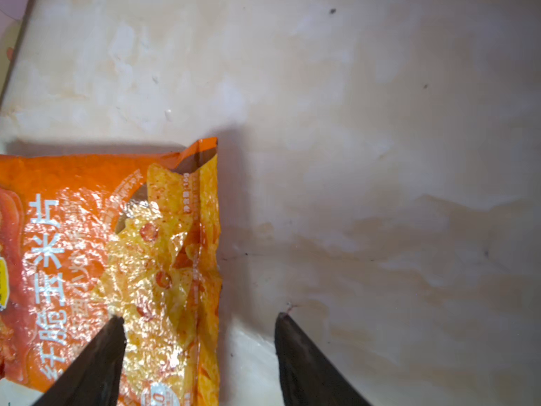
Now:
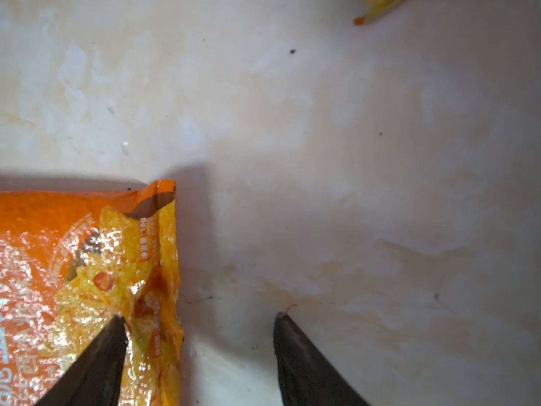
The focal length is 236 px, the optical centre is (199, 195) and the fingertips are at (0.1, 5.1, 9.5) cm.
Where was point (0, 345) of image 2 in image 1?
[58, 289]
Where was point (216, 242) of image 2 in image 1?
[253, 201]
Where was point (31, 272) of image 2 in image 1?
[86, 223]
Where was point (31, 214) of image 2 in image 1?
[87, 172]
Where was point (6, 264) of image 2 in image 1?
[65, 216]
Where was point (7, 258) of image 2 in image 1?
[66, 211]
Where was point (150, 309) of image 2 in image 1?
[190, 261]
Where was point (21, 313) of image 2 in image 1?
[76, 260]
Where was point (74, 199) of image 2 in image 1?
[124, 158]
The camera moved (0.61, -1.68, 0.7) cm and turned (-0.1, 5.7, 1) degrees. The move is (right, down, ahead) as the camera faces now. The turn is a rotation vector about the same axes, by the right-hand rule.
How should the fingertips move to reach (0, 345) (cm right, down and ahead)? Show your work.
Match in image 1: (58, 289)
Lens distortion: small
Corrected for the turn = (58, 289) rotated by (0.1, -5.7, -1) degrees = (26, 298)
Shift in y = 298 − 345 = -47 px
Pixels from centre = 298 − 195 = 103 px
Depth = (focal length × move down − pixels from centre × move ahead) / shift = (236 × (-1.68) − 103 × 0.7) / (-47) = (-396.48 − 72.1) / (-47) = -468.58 / (-47) = 10.0 cm
Right of the camera ≈ -8.4 cm
Down from the camera ≈ 5.9 cm
From the fingertips = (right, down, depth) − fingertips = (-8.4, 5.9, 10.0) − (0.1, 5.1, 9.5) = (-8.5, 0.8, 0.5) cm
If I closed now, would that point be between the fingertips? no
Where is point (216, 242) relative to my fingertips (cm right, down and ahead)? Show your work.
Match in image 1: (253, 201)
Lens distortion: small
Corrected for the turn = (253, 201) rotated by (0.1, -5.7, -1) degrees = (229, 200)
Shift in y = 200 − 242 = -42 px
Pixels from centre = 200 − 195 = 5 px
Depth = (focal length × move down − pixels from centre × move ahead) / shift = (236 × (-1.68) − 5 × 0.7) / (-42) = (-396.48 − 3.5) / (-42) = -399.98 / (-42) = 9.5 cm
Right of the camera = (x − centre x) × depth / focal length = (216 − 199) × 9.5 / 236 = 0.7 cm
Down from the camera = (y − centre y) × depth / focal length = (242 − 195) × 9.5 / 236 = 1.9 cm
From the fingertips = (right, down, depth) − fingertips = (0.7, 1.9, 9.5) − (0.1, 5.1, 9.5) = (0.6, -3.2, 0.0) cm
If I closed now, would that point be between the fingertips? no
